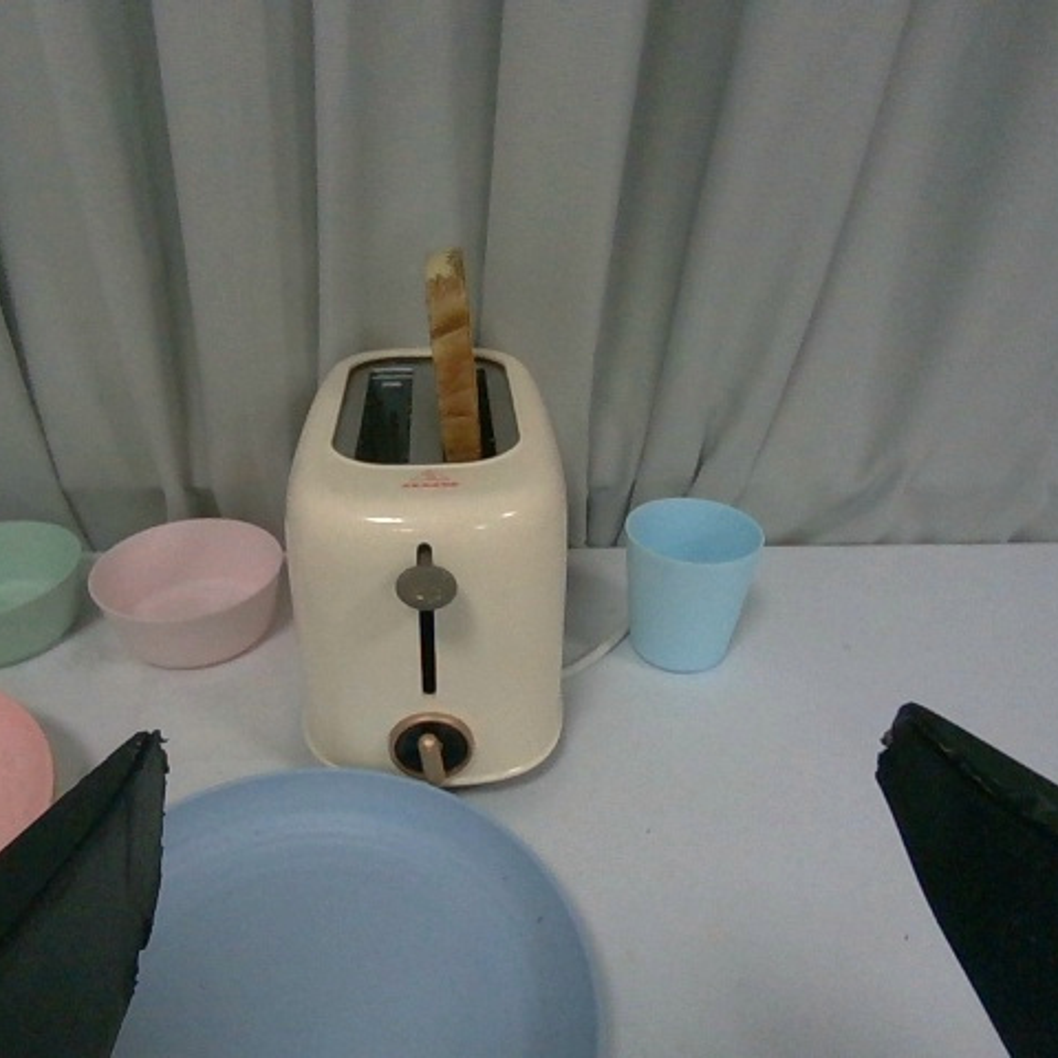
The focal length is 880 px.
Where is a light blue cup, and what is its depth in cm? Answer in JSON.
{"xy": [677, 622], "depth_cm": 48.7}
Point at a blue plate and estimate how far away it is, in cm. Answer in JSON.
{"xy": [344, 913], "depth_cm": 37.0}
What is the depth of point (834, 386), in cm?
54.1
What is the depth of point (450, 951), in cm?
35.3
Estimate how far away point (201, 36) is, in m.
0.436
